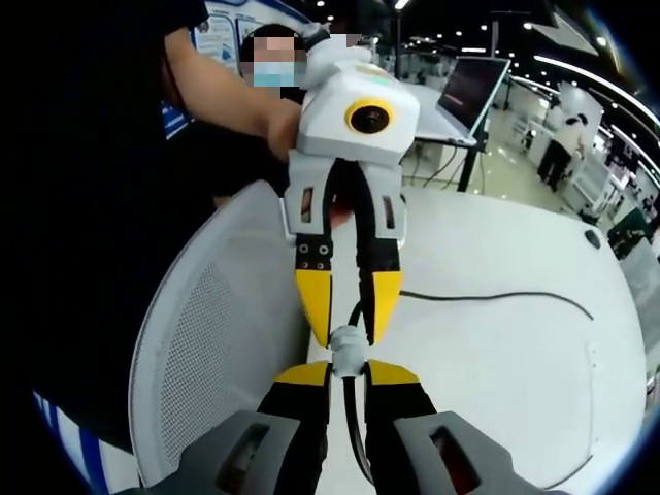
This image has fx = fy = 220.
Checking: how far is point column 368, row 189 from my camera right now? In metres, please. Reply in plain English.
The depth is 0.149 m.
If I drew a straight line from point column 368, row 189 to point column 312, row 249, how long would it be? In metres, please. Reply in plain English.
That's roughly 0.059 m.
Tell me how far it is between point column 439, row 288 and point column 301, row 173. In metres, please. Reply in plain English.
Around 0.290 m.
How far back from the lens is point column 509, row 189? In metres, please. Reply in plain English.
Depth: 1.955 m.
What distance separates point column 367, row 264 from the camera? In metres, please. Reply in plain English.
The camera is 0.144 m from point column 367, row 264.
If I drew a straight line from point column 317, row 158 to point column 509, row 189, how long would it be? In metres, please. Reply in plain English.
That's roughly 2.849 m.
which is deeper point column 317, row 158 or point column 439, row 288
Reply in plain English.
I think point column 439, row 288.
